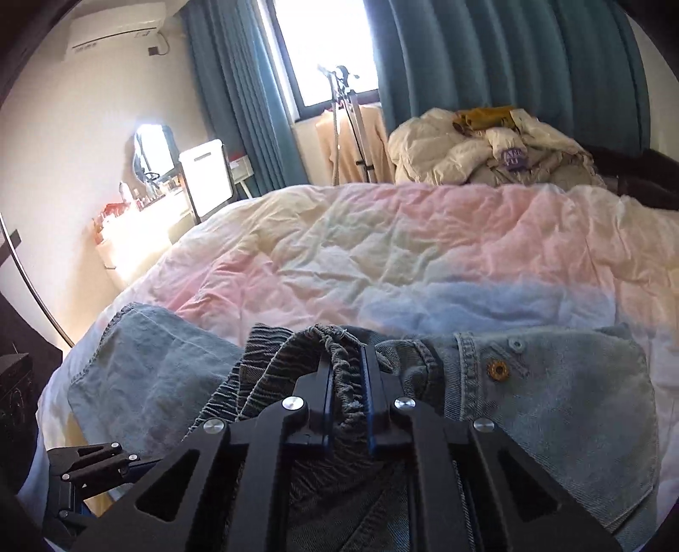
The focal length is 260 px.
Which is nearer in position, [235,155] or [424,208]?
[424,208]

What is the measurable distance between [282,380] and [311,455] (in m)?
0.065

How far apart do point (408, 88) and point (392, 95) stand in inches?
3.79

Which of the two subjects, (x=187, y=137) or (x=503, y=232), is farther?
(x=187, y=137)

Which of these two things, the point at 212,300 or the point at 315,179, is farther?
the point at 315,179

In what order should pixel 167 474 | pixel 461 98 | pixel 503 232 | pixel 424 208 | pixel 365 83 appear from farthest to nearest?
1. pixel 365 83
2. pixel 461 98
3. pixel 424 208
4. pixel 503 232
5. pixel 167 474

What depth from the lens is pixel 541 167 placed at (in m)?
0.671

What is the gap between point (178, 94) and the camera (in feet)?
4.081

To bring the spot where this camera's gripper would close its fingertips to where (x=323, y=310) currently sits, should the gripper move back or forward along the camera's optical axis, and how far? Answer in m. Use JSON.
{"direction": "forward", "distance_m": 0.178}

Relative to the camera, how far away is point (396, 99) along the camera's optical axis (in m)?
1.127

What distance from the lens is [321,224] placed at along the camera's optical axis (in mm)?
463

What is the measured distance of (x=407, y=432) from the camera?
6.8cm

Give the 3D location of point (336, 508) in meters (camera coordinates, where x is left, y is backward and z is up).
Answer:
(0.005, -0.104, -0.123)

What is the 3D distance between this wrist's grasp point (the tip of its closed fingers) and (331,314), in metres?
0.172

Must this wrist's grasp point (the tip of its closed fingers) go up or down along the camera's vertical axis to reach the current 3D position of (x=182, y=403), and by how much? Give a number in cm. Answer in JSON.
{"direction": "down", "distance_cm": 7.0}

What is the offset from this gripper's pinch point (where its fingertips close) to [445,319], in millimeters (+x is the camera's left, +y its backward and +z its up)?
(-103, -125, 1)

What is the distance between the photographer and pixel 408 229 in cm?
39.4

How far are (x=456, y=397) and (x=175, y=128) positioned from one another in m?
2.135

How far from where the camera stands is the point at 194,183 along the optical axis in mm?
1047

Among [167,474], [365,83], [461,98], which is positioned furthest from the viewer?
[365,83]

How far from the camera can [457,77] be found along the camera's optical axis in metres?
0.933

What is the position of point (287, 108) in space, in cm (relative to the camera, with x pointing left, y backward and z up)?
(39.6, -144.1, 120.7)

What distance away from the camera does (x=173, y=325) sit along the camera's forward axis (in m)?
0.293

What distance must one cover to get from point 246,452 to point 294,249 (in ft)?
1.240

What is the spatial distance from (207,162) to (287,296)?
46.47 inches

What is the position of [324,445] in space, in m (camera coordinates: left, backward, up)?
(0.006, -0.065, -0.046)

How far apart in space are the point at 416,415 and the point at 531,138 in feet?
3.592
